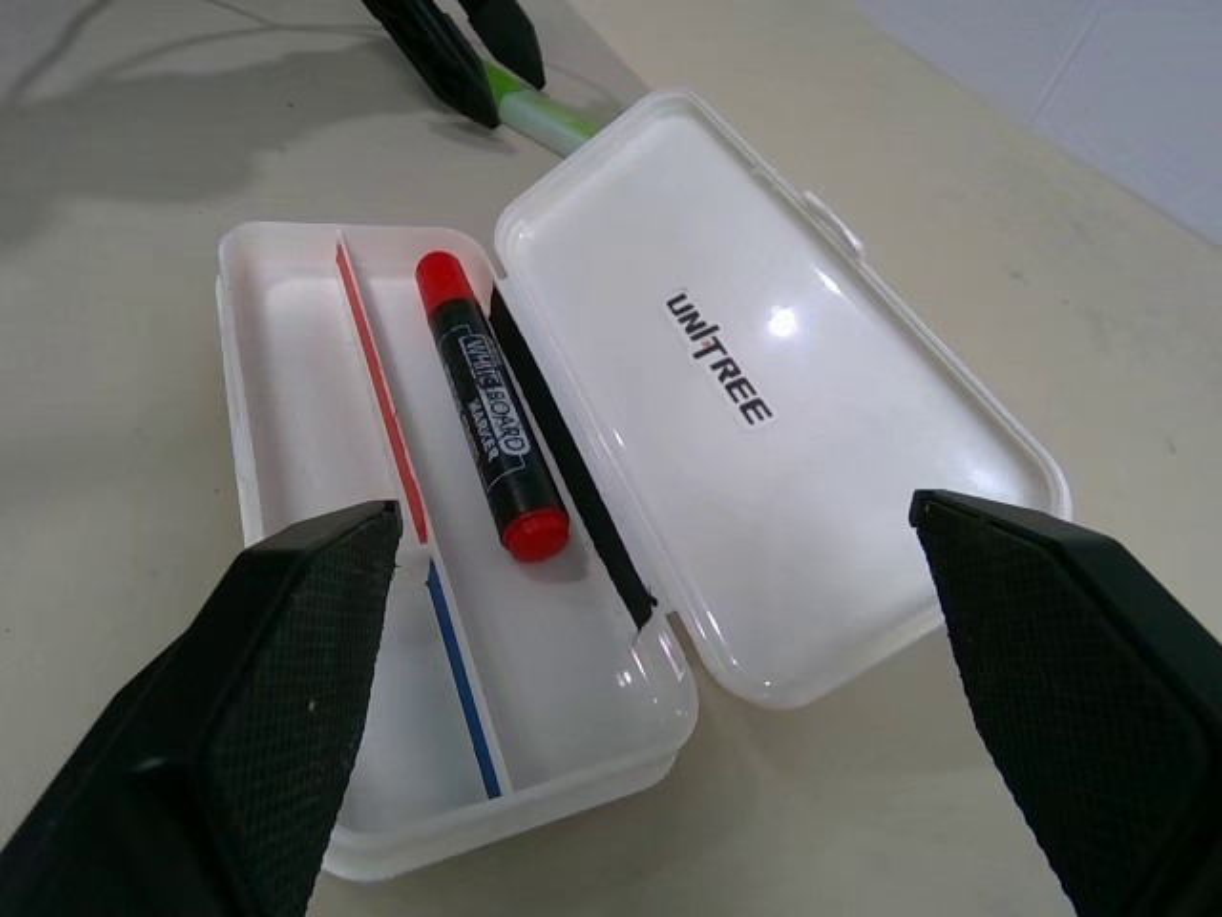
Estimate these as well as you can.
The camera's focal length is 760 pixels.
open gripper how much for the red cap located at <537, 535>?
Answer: 1.7 centimetres.
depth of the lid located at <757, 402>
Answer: 19.0 centimetres.
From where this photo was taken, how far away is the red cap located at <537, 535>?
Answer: 19.4 centimetres.
